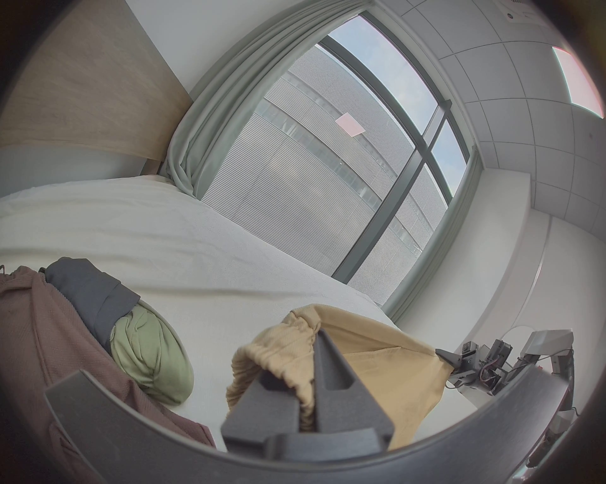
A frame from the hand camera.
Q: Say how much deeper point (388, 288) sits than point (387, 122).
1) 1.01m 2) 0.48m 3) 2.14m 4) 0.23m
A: 2
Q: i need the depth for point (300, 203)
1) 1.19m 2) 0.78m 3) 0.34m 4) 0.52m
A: 1
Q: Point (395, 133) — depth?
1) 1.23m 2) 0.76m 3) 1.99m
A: 1
